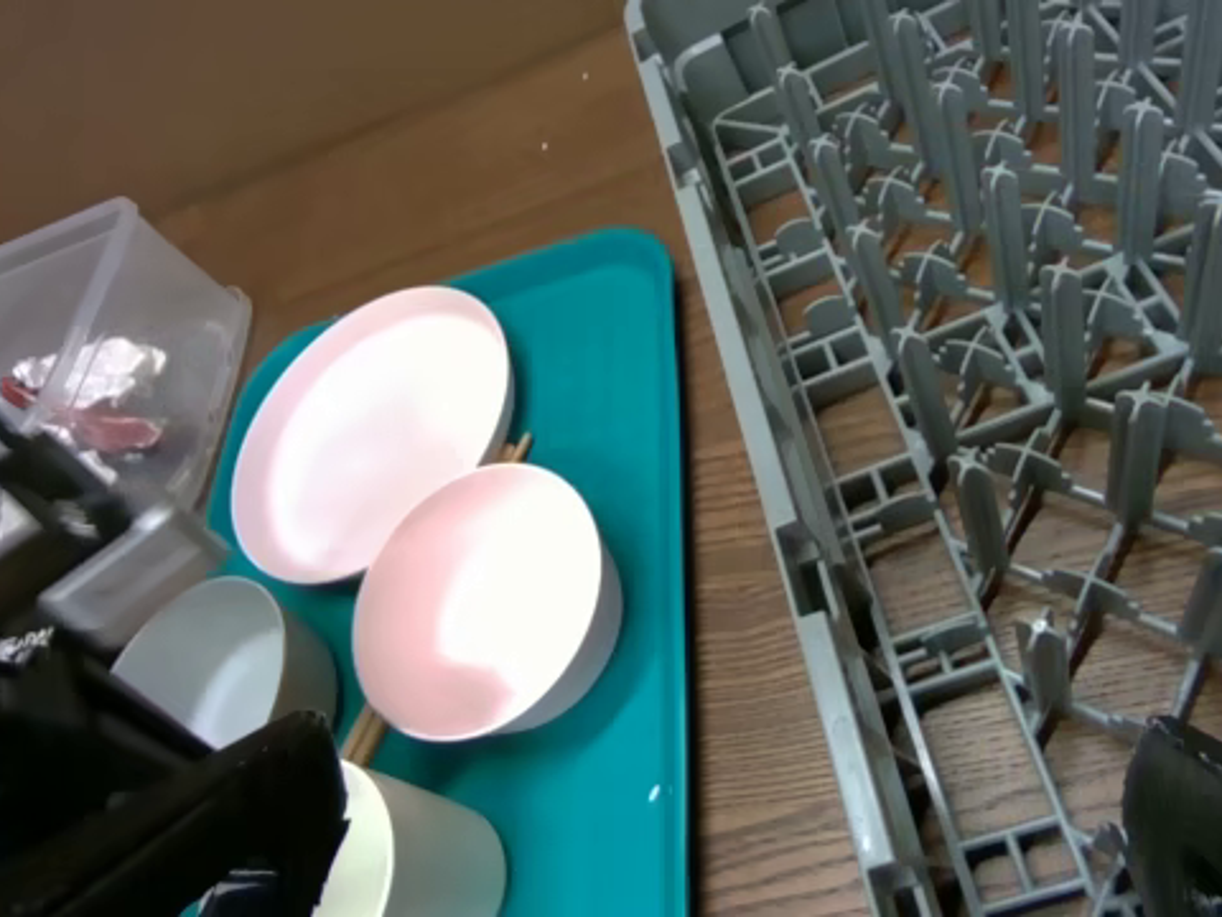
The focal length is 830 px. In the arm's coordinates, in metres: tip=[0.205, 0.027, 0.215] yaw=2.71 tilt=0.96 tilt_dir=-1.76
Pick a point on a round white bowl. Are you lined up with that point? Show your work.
Round white bowl: at (490, 599)
Going straight down, the gripper lands at: (911, 835)
Offset right in the picture ≈ -0.193 m
Offset up in the picture ≈ 0.106 m
Picture right, in the arm's axes = (cos(yaw), sin(yaw)) = (cos(2.71), sin(2.71)) = (-0.908, 0.418)
Picture up, in the arm's axes = (-sin(yaw), cos(yaw)) = (-0.418, -0.908)
Move = offset right × picture right + offset up × picture up = -0.193 × (-0.908, 0.418) + 0.106 × (-0.418, -0.908) = (0.131, -0.177) m
Target = tip + move = (0.205, 0.027) + (0.131, -0.177) = (0.336, -0.150) m
Distance to move = √(0.131² + (-0.177)²) = 0.220 m
Lined up (within 0.02 m)? 0.220 ≥ 0.02, so no
